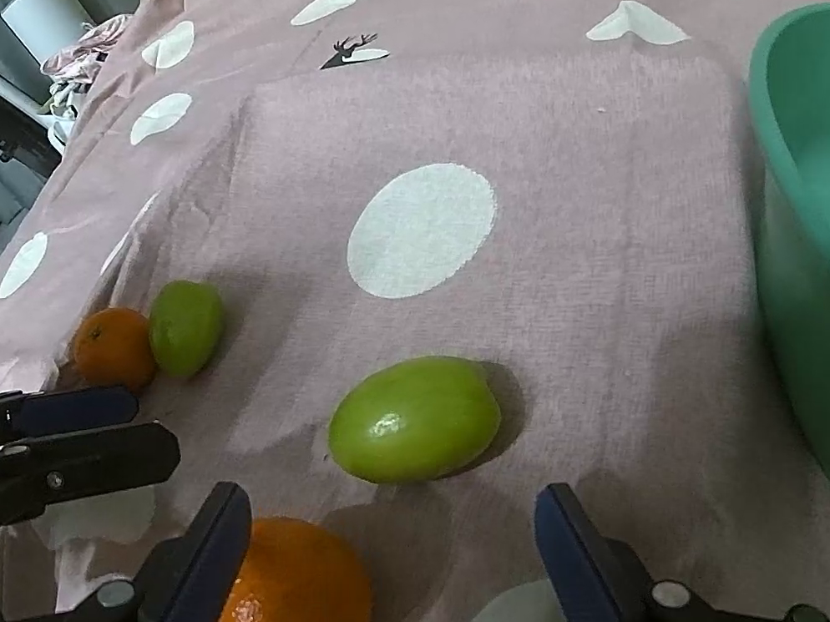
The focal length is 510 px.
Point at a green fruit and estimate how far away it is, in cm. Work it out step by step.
Location: (421, 420)
Edge pixels: (332, 455), (491, 391)
Apparent size = √((491 − 332)² + (455 − 391)²) = 171 px
Physical size ≈ 5.0 cm
Depth = focal length × physical size / apparent size = 510 × 5.0 / 171 = 14.9 cm
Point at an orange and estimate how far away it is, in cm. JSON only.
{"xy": [296, 616], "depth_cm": 11.4}
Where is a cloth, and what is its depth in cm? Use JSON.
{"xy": [421, 84], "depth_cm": 24.0}
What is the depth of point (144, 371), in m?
0.223
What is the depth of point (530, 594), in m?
0.118
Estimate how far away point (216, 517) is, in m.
0.095
